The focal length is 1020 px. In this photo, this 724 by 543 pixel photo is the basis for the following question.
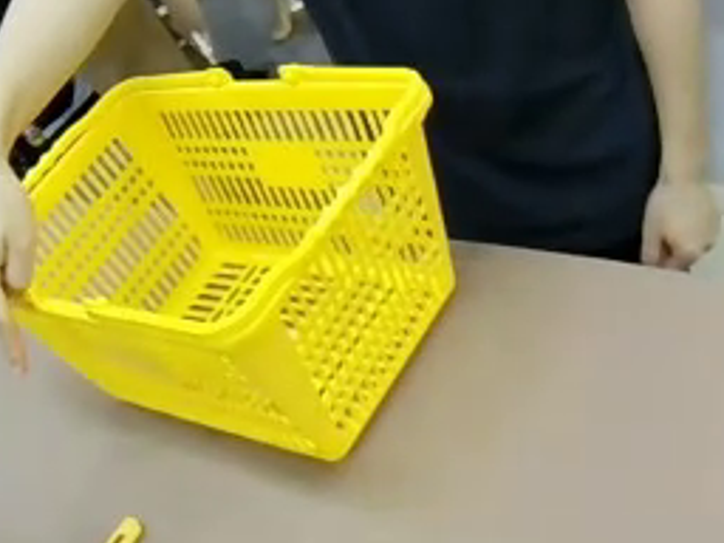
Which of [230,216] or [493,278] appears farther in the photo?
[230,216]

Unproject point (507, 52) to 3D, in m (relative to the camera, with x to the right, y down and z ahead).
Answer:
(0.132, -0.200, 0.915)

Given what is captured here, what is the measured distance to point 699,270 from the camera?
1952 mm

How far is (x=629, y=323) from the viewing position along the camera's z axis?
2.405ft

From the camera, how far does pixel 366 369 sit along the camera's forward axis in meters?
0.725

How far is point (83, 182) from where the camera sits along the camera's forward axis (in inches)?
34.92

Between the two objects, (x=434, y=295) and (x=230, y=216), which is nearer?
(x=434, y=295)

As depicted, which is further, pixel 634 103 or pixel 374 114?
pixel 634 103

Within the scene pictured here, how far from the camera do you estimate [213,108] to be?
857 mm

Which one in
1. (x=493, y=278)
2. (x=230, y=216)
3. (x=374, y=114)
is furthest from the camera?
(x=230, y=216)

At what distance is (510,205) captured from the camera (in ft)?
3.379

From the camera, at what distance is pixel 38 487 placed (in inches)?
33.90

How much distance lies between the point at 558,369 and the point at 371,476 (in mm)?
155

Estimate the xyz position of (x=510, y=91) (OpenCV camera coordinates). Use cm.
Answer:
(13.8, -16.8, 93.9)

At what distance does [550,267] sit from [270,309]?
0.941 feet

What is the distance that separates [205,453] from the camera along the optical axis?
808 mm

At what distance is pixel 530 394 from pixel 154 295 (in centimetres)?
38.3

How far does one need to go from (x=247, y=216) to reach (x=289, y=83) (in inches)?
7.33

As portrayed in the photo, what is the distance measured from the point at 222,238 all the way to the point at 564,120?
34.3 centimetres

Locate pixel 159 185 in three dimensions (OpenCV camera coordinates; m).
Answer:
(-0.185, -0.082, 0.937)

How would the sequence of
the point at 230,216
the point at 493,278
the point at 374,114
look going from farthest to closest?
the point at 230,216 > the point at 493,278 > the point at 374,114

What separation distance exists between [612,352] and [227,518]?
1.014 ft

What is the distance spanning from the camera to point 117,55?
7.589ft
